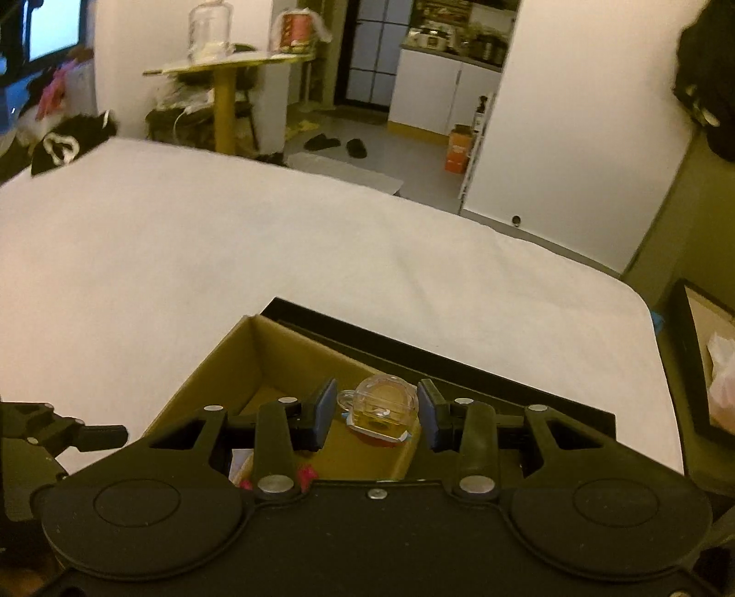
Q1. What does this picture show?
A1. A black robot gripper holds a small clear plastic item above an open box on a white-covered surface in a room.

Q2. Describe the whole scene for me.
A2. In the foreground, a gripper holds a small see-through object over an open container on a broad white surface. Behind it are a table with a large clear container on top, some dark footwear on the floor, and white cabinets with items on the counter. Dark items hang at the upper right, and there is a bright window or screen at the upper left.

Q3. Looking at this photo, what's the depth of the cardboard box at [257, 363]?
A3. 11.1 in

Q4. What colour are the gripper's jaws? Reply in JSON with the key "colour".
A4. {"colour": "black"}

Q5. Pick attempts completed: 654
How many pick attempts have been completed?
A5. 654 pick attempts have been completed.

